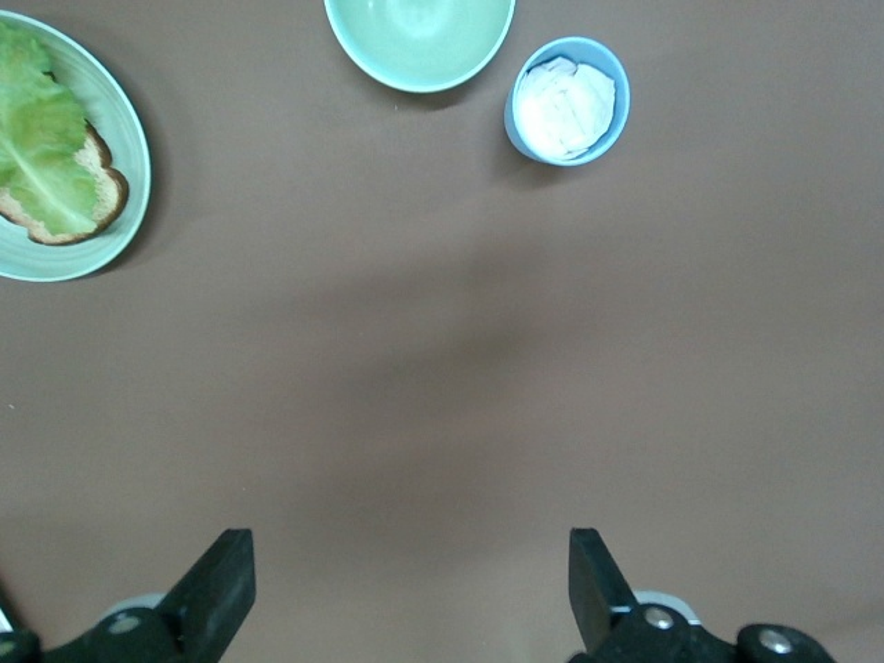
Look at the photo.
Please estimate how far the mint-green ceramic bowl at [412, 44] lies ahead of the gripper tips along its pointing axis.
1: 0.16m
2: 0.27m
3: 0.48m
2
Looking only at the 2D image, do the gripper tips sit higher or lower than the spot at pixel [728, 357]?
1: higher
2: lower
2
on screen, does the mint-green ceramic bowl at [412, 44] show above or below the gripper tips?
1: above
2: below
1
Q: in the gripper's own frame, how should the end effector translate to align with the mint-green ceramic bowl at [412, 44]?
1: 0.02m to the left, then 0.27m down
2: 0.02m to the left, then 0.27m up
2
